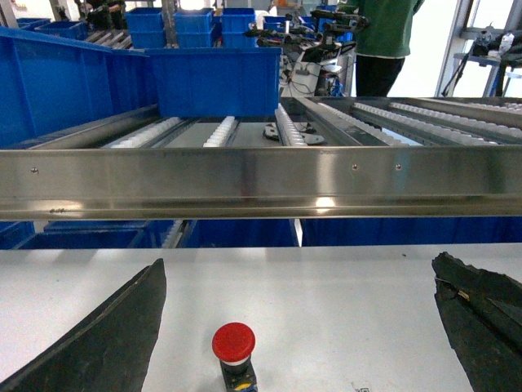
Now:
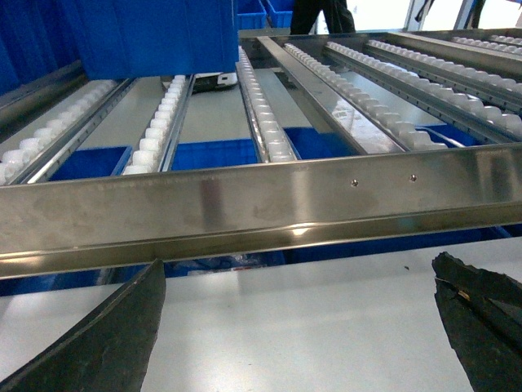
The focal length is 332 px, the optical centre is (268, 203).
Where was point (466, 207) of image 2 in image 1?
[444, 196]
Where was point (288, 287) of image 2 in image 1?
[305, 260]
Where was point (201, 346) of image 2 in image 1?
[234, 290]
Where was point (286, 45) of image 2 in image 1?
[319, 103]
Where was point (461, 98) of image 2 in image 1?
[455, 134]
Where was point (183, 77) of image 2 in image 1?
[232, 117]
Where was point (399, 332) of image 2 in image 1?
[392, 294]
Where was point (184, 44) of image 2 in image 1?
[236, 93]
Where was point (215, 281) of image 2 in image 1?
[247, 251]
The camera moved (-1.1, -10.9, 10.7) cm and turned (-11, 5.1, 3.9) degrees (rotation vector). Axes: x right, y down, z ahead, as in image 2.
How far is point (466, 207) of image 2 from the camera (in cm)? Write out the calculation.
Match in image 1: (444, 196)
Lens distortion: small
With the camera's turn undone = (444, 196) rotated by (11, -5.1, -3.9) degrees = (409, 122)
Shift in y = 122 − 207 = -85 px
Pixels from centre = 122 − 203 = -81 px
Depth = (focal length × move down − pixels from centre × move ahead) ÷ shift = (332 × (-10.9) − (-81) × 10.7) ÷ (-85) = (-3618.8 − (-866.7)) ÷ (-85) = -2752.1 ÷ (-85) = 32.4 cm
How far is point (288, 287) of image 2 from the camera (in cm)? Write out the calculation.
Match in image 1: (305, 260)
Lens distortion: small
With the camera's turn undone = (305, 260) rotated by (11, -5.1, -3.9) degrees = (276, 194)
Shift in y = 194 − 287 = -93 px
Pixels from centre = 194 − 203 = -9 px
Depth = (focal length × move down − pixels from centre × move ahead) ÷ shift = (332 × (-10.9) − (-9) × 10.7) ÷ (-93) = (-3618.8 − (-96.3)) ÷ (-93) = -3522.5 ÷ (-93) = 37.9 cm
